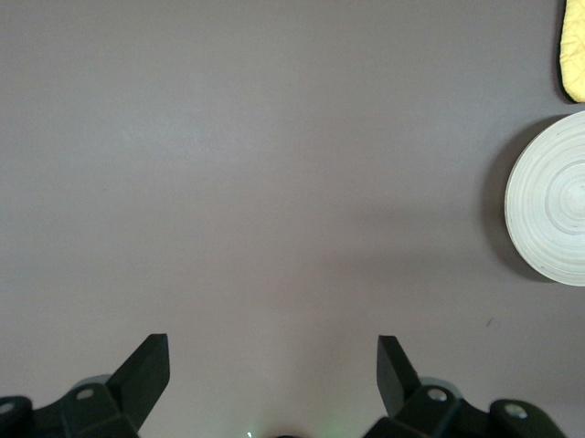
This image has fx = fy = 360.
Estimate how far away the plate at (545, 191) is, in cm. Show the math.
Real size ≈ 24.6 cm
Edges: (544, 130), (544, 275)
Apparent size = 275 - 130 = 145 px
Depth = focal length · real size / apparent size = 360 · 24.6 / 145 = 61.1 cm
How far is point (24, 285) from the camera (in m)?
0.663
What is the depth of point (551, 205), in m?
0.616
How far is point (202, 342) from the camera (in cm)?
67.7
